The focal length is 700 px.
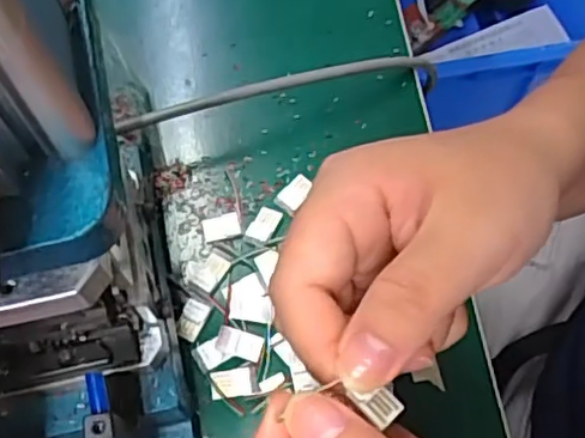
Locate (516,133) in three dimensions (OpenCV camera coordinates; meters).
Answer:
(0.078, -0.030, 0.248)

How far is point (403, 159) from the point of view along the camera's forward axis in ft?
0.750

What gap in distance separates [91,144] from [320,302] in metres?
0.092

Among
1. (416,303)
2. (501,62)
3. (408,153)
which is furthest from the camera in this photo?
(501,62)

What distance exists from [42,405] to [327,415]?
0.137 metres

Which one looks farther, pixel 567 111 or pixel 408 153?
pixel 567 111

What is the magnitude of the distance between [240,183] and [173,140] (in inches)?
1.70

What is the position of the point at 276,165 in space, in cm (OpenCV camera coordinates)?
(-0.9, -2.7, 35.2)

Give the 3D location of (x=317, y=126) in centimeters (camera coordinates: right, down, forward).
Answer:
(1.2, -4.8, 36.0)

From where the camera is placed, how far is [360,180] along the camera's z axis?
22.4 centimetres

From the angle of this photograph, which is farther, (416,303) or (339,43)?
(339,43)

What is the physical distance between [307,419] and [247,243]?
0.149 metres

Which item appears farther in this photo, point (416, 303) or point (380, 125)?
point (380, 125)

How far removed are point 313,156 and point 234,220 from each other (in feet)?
0.173

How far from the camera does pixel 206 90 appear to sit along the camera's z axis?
368 millimetres

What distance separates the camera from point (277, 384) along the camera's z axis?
305 millimetres

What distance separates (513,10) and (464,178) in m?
0.841

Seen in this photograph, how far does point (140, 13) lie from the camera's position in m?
0.385

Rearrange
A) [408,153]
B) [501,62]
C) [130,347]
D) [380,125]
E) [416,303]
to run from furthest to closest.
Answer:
[501,62] → [380,125] → [130,347] → [408,153] → [416,303]

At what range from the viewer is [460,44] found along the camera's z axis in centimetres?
97.2

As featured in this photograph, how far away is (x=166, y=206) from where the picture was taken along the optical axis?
343 millimetres

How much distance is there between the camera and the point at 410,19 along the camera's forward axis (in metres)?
0.961

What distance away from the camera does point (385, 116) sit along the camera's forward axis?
0.367 m
